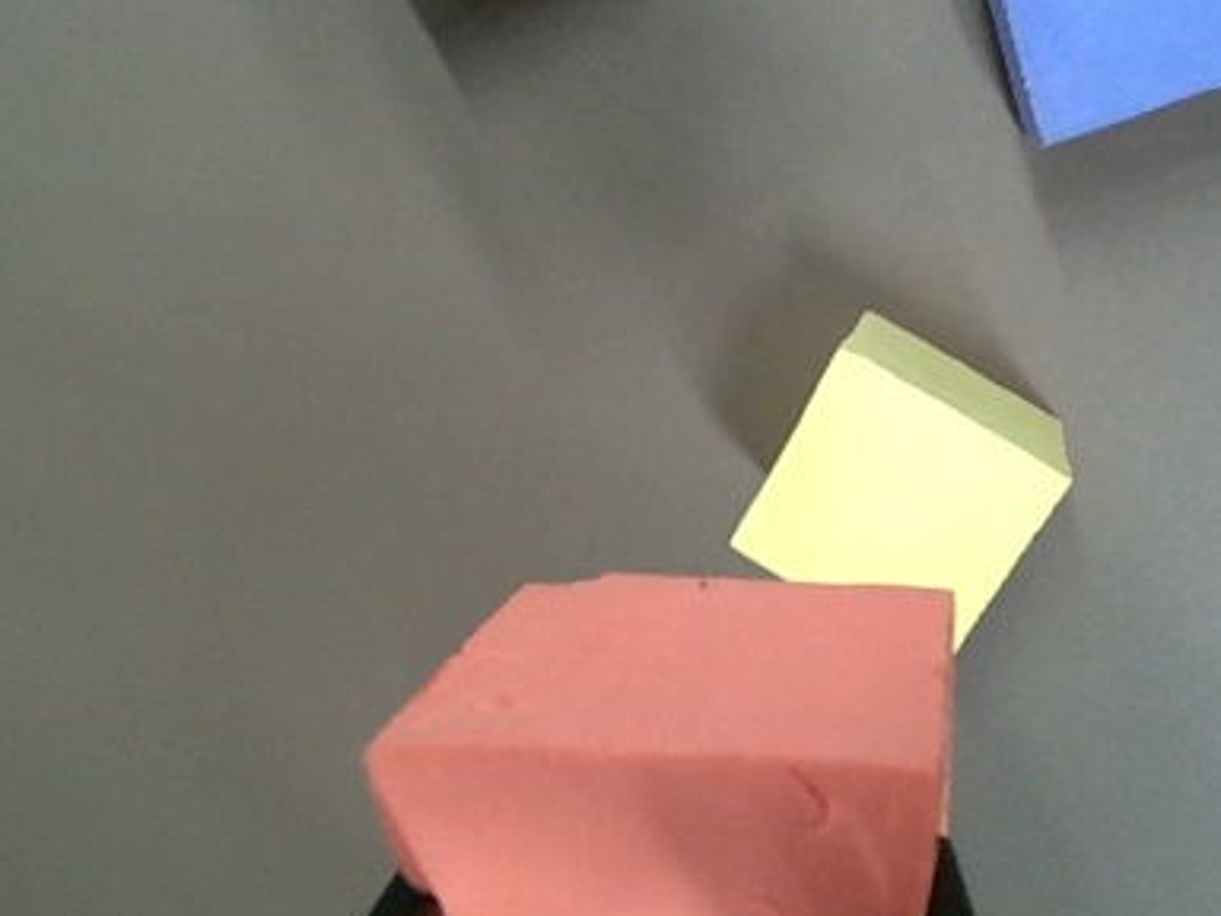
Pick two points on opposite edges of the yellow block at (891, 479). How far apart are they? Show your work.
Physical size ≈ 6.2 cm
Endpoints: (796, 427), (1021, 552)
Apparent size = √((1021 - 796)² + (552 - 427)²) = 257 px
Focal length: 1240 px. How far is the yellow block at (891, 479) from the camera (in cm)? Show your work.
Distance from the camera = focal length × physical size / apparent size = 1240 × 6.2 / 257 = 29.9 cm
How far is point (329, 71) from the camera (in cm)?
35.7
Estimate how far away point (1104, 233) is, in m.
0.333
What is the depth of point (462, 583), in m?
0.396
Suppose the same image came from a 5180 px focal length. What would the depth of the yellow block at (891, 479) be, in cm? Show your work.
Distance from the camera = focal length × physical size / apparent size = 5180 × 6.2 / 257 = 125.0 cm
